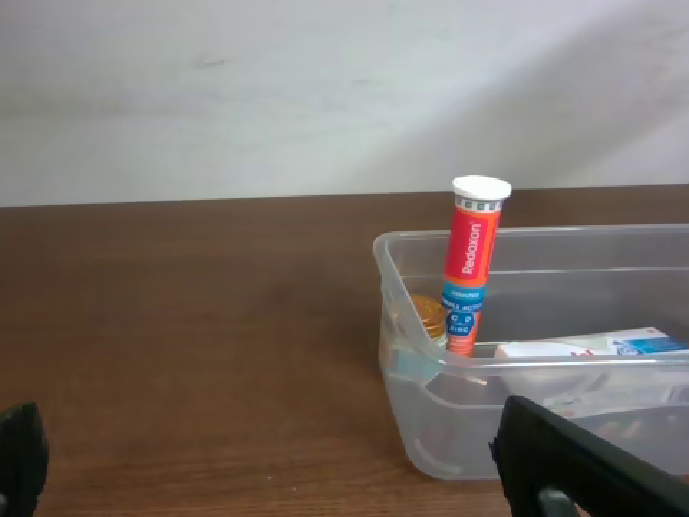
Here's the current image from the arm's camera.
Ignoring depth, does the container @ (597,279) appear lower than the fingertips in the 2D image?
No.
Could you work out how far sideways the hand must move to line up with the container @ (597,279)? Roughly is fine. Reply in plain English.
Something like 23 cm right.
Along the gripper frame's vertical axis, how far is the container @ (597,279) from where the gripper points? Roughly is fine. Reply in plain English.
Go 8 cm down.
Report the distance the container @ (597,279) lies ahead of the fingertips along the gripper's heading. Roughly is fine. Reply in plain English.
Still 22 cm.
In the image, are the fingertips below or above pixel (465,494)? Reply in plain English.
The fingertips appear above pixel (465,494) in the image.
